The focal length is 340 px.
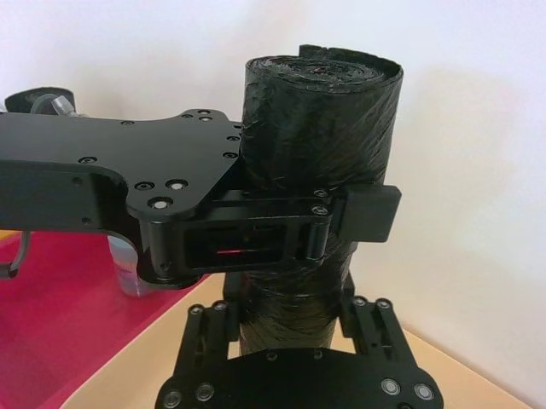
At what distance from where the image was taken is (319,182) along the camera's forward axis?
4.08 inches

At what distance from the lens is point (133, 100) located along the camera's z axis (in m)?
0.401

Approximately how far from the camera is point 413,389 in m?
0.098

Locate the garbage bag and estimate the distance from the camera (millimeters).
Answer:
(320, 128), 92 millimeters

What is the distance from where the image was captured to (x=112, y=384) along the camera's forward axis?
244mm

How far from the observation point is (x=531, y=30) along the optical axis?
0.176 metres

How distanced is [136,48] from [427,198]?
1.072 ft

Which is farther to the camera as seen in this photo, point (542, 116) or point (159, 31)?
point (159, 31)

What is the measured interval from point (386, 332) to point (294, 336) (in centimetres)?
3.8

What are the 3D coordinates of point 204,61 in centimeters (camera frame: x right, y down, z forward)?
(-6.2, -13.4, 31.2)

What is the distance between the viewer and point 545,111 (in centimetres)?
18.6

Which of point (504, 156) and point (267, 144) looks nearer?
point (267, 144)

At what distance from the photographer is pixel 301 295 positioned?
131mm

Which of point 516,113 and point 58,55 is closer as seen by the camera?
point 516,113

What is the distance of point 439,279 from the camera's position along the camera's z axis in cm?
26.9

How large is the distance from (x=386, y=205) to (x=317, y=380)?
58mm

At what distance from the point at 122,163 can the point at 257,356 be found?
2.93 inches

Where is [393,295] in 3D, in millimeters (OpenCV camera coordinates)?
(110, 82, 302)
